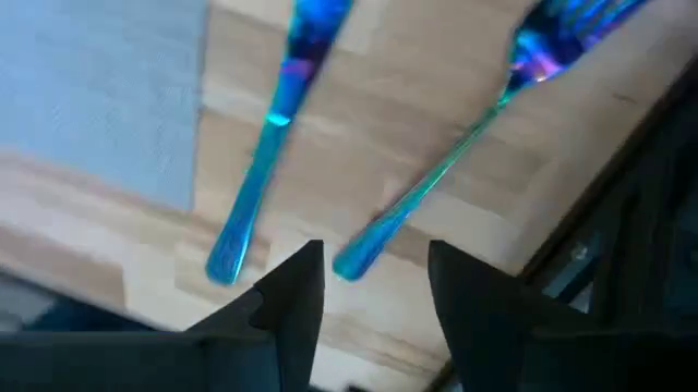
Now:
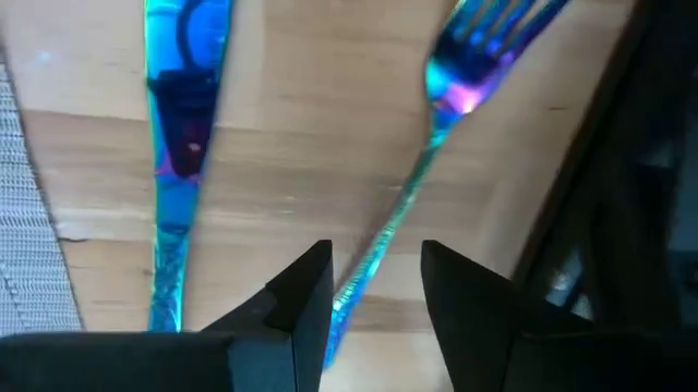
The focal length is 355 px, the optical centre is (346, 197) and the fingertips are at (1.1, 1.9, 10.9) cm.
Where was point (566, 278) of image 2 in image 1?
[587, 251]
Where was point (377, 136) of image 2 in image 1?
[456, 86]
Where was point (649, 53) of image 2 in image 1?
out of view
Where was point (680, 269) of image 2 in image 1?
[683, 246]
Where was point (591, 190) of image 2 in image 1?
[634, 178]
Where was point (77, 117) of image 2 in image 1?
[242, 16]
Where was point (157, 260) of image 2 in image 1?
[258, 146]
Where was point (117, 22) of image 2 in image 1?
out of view
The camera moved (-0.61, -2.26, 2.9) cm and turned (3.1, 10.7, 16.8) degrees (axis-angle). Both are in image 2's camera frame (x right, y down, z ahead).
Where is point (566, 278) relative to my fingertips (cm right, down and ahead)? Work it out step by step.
In image 1: (587, 251)
Lens distortion: small
Without the rotation = (587, 251) rotated by (-3.1, -10.7, -16.8) degrees = (509, 208)
Disparity in y = 208 - 278 = -70 px
Pixels from centre = 208 - 197 = 11 px
Depth = (focal length * move down - pixels from centre * move ahead) / disparity = (355 * (-2.26) - 11 * 2.9) / (-70) = (-802.3 - 31.9) / (-70) = -834.2 / (-70) = 11.9 cm
Right of the camera = (x - centre x) * depth / focal length = (566 - 346) * 11.9 / 355 = 7.4 cm
Down from the camera = (y - centre y) * depth / focal length = (278 - 197) * 11.9 / 355 = 2.7 cm
Offset = (right, down, depth) - fingertips = (7.4, 2.7, 11.9) - (1.1, 1.9, 10.9) = (6.3, 0.8, 1.0) cm
Between the fingers? no
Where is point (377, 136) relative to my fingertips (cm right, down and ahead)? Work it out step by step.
In image 1: (456, 86)
Lens distortion: small
Without the rotation = (456, 86) rotated by (-3.1, -10.7, -16.8) degrees = (354, 93)
Disparity in y = 93 - 136 = -43 px
Pixels from centre = 93 - 197 = -104 px
Depth = (focal length * move down - pixels from centre * move ahead) / disparity = (355 * (-2.26) - (-104) * 2.9) / (-43) = (-802.3 - (-301.6)) / (-43) = -500.7 / (-43) = 11.6 cm
Right of the camera = (x - centre x) * depth / focal length = (377 - 346) * 11.6 / 355 = 1.0 cm
Down from the camera = (y - centre y) * depth / focal length = (136 - 197) * 11.6 / 355 = -2.0 cm
Offset = (right, down, depth) - fingertips = (1.0, -2.0, 11.6) - (1.1, 1.9, 10.9) = (-0.1, -3.9, 0.7) cm
Between the fingers? no
